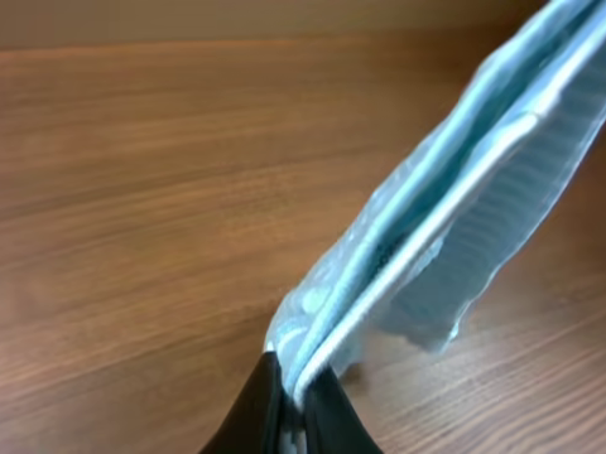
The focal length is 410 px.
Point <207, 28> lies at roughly 53.2 cm from the camera.
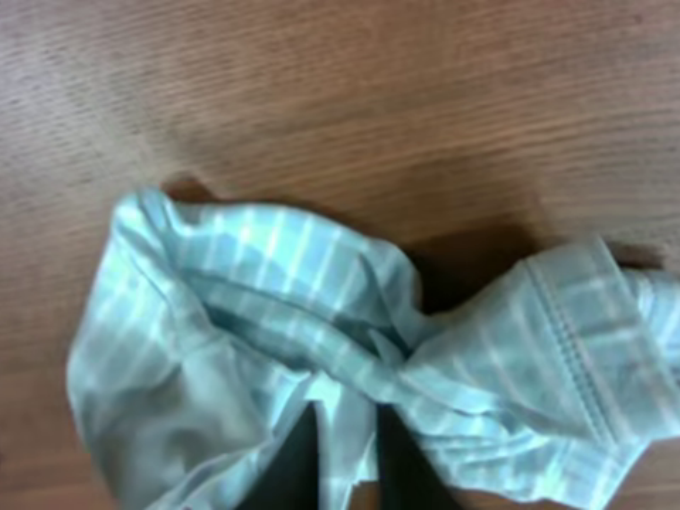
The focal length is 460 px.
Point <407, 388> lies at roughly 14.6 cm from the camera.
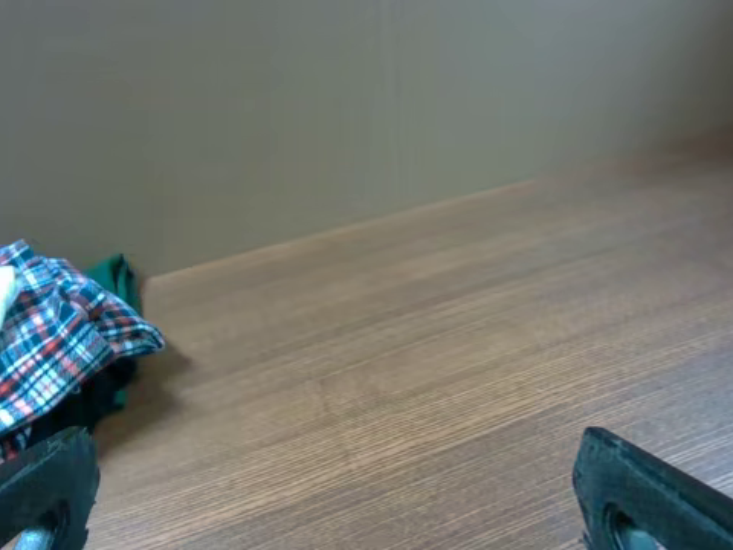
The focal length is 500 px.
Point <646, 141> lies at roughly 75.9 cm from the camera.
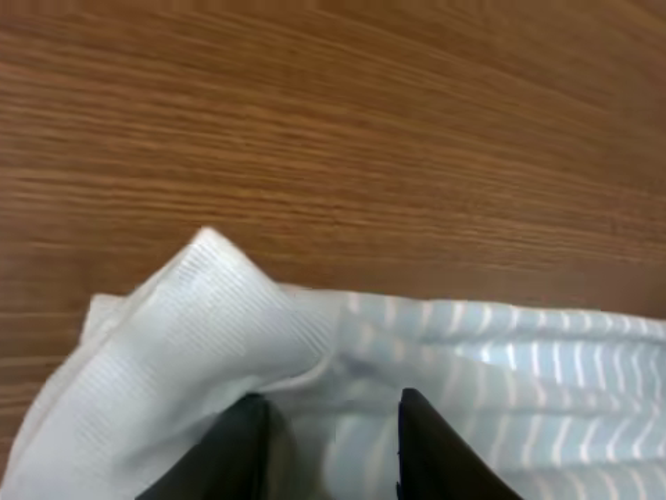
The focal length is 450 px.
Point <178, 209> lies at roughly 11.0 cm from the camera.
